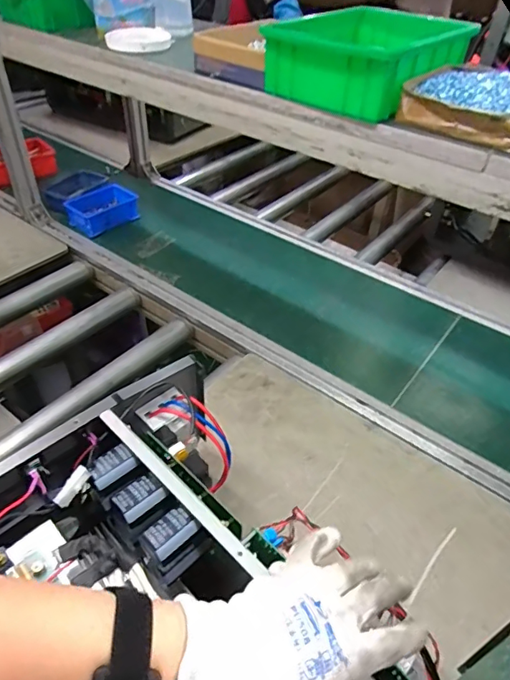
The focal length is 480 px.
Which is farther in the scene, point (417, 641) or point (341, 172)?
point (341, 172)

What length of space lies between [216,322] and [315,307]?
19.9 cm

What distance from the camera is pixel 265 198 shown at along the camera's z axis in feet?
5.703

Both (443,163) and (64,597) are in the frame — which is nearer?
(64,597)

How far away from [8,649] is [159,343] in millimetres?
657

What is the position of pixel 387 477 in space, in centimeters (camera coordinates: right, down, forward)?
(18.3, 18.9, 66.2)

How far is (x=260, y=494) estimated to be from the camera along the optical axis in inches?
24.98

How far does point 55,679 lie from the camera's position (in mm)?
242

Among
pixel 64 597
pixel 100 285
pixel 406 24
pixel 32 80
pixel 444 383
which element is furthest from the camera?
pixel 32 80

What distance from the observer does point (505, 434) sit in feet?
2.404

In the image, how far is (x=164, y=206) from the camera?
123.0 centimetres

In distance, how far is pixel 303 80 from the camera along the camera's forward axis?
0.589 meters

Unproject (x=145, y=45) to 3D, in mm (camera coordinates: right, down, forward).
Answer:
(-174, -469, 758)

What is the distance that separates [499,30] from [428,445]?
75.5cm

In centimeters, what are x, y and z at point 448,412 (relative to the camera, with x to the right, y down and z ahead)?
(30.7, 11.6, 76.0)

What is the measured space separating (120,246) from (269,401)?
572 millimetres

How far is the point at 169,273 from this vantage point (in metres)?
0.999

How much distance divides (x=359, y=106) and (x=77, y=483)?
48.9 centimetres

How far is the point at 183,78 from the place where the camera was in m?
0.689

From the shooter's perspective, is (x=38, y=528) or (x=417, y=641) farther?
(x=38, y=528)

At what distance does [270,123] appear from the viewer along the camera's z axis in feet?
2.110

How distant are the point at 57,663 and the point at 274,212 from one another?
1.191 metres

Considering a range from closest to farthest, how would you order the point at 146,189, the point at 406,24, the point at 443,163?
the point at 443,163
the point at 406,24
the point at 146,189
